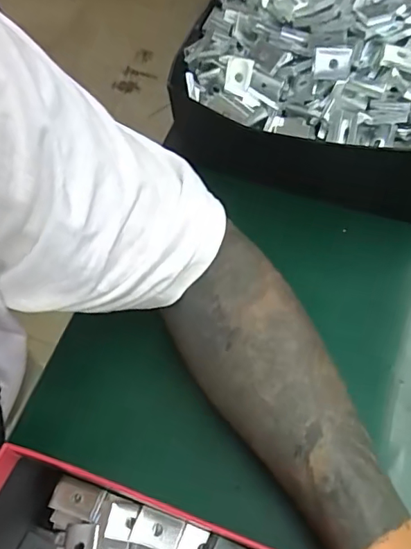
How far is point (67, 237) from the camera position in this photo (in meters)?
0.241

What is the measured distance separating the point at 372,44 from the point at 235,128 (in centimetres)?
12.4

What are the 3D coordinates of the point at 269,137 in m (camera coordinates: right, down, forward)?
(0.047, -0.096, 0.362)

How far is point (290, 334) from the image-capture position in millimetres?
293

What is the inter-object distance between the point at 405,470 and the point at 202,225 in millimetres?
201

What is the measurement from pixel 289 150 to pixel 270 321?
0.139 meters

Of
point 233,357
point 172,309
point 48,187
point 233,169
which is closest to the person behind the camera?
point 48,187

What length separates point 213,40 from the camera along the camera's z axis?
40.2cm

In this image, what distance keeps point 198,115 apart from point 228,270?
5.64 inches

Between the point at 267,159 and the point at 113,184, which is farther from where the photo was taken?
the point at 267,159

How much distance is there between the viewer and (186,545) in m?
0.281

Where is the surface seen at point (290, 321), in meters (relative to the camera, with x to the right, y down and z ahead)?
(0.052, 0.028, 0.296)

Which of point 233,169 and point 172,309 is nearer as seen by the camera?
point 172,309

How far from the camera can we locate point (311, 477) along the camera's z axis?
0.263 metres

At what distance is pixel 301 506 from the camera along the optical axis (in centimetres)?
27.4

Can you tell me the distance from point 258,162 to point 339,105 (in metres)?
0.073

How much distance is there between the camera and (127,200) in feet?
0.871

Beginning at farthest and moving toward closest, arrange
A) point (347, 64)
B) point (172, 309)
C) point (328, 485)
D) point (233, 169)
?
1. point (233, 169)
2. point (347, 64)
3. point (172, 309)
4. point (328, 485)

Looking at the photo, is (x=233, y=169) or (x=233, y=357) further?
(x=233, y=169)

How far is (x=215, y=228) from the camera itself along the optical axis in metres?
0.310

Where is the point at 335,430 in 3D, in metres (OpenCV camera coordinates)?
(0.074, 0.088, 0.271)

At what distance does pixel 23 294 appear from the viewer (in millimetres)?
272

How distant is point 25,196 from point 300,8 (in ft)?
0.920
